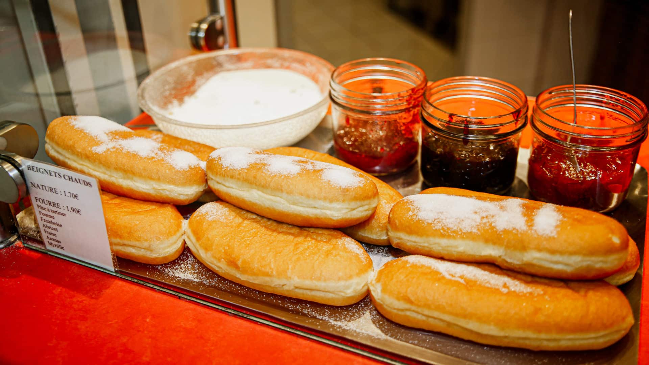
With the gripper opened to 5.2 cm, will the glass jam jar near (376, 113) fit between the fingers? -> no
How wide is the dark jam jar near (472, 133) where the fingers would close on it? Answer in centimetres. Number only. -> 9.1
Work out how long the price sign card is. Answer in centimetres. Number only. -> 10.0
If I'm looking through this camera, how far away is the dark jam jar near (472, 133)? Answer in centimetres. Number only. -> 53.1
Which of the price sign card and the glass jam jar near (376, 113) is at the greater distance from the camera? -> glass jam jar
